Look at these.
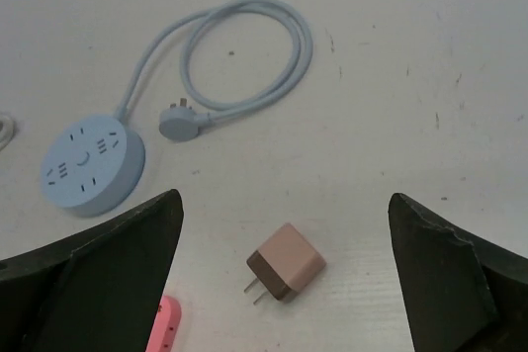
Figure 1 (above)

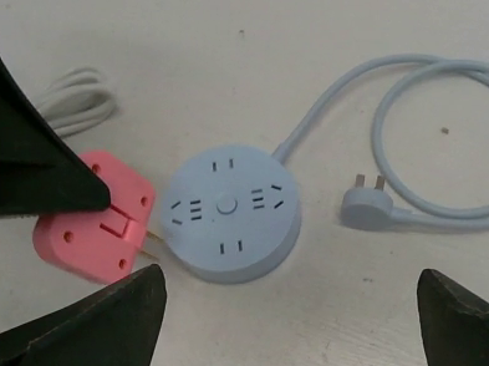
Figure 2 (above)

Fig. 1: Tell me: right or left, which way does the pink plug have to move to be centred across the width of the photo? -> right
